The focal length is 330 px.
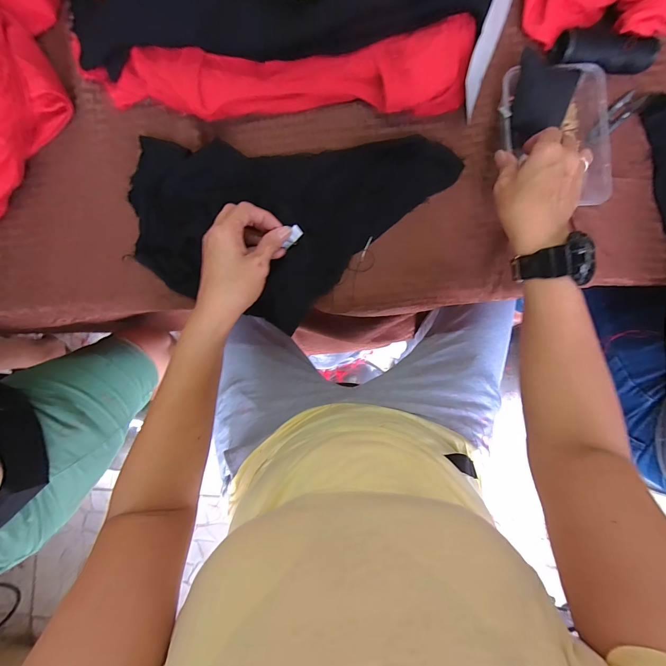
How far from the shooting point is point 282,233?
35.8cm

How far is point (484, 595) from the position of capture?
0.637 feet

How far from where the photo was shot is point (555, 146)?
317 millimetres

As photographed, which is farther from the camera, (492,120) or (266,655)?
(492,120)

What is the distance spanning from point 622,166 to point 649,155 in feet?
0.110

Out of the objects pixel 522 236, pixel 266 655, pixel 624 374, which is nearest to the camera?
pixel 266 655

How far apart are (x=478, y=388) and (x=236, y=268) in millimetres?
414

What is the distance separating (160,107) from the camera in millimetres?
425

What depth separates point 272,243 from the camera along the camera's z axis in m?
0.348

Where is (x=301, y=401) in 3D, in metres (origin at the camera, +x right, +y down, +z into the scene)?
(-0.051, 0.112, 0.530)

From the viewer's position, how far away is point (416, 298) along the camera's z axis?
0.440 metres

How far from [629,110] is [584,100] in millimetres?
62

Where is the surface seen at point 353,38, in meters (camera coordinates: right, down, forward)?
(0.025, -0.345, 0.382)

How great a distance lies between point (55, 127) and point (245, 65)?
25.8 centimetres

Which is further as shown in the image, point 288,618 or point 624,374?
point 624,374

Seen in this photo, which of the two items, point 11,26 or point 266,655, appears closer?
point 266,655

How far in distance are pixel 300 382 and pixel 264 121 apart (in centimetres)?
38.4

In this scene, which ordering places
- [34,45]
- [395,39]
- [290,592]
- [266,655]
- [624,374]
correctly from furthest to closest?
[624,374], [34,45], [395,39], [290,592], [266,655]

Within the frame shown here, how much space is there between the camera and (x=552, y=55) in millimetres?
426

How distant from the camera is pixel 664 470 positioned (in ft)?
1.601

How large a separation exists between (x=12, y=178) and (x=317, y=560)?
1.840ft

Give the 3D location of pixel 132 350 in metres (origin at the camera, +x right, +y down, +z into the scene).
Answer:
(-0.389, 0.034, 0.632)

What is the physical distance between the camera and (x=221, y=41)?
14.81 inches
